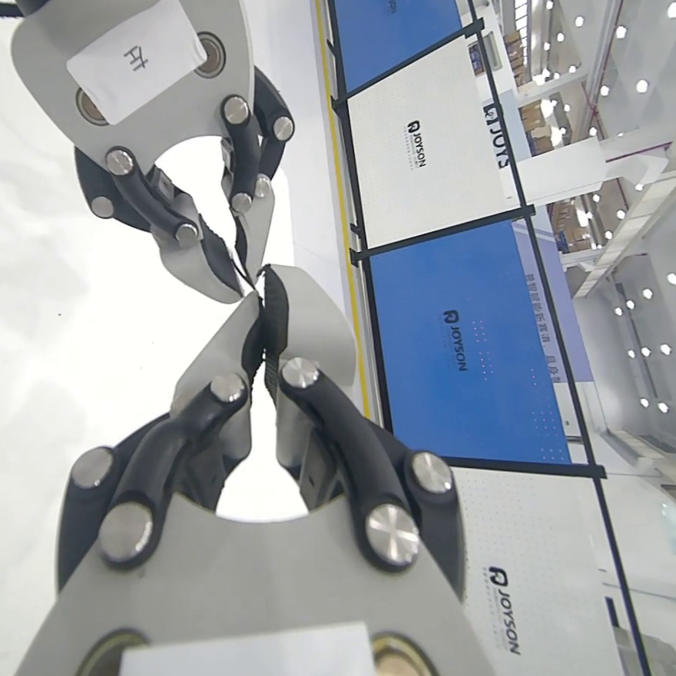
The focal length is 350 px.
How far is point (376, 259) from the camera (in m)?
2.053
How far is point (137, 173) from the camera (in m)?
0.126
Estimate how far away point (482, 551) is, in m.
1.302
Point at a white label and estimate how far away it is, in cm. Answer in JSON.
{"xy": [150, 51], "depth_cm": 10.6}
